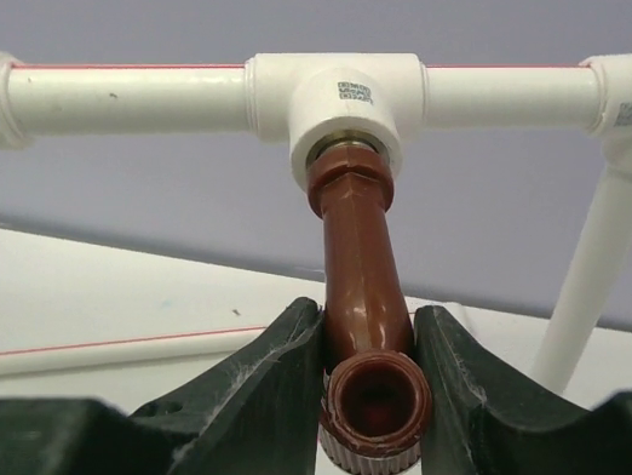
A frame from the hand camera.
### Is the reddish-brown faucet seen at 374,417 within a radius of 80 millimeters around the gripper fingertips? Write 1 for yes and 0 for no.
1

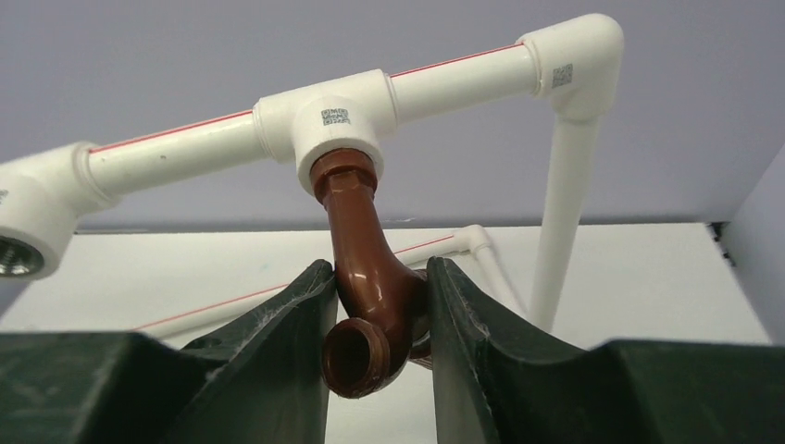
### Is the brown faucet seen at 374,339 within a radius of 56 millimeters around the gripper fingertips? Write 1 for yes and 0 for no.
1

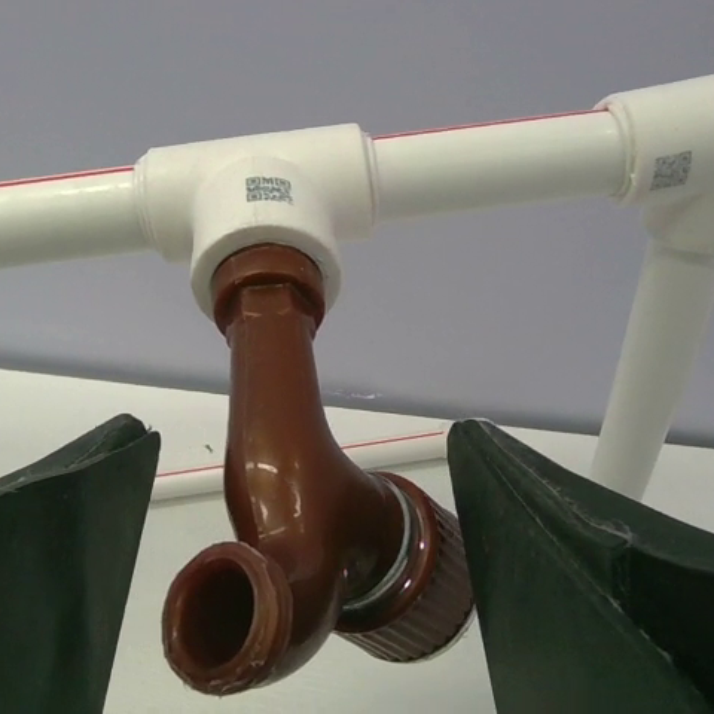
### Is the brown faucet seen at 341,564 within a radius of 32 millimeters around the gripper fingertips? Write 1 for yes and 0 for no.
0

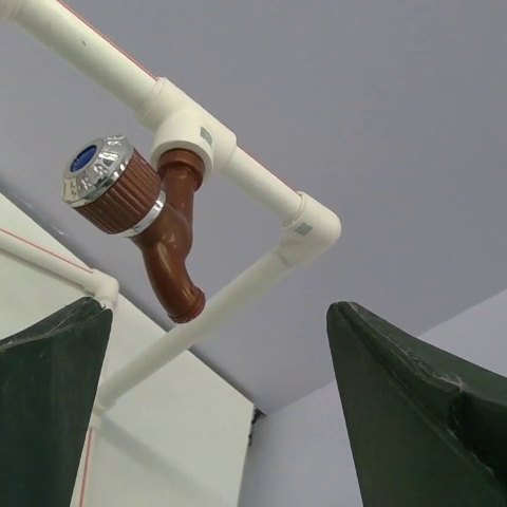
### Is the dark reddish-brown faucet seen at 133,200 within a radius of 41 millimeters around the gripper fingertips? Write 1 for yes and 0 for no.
0

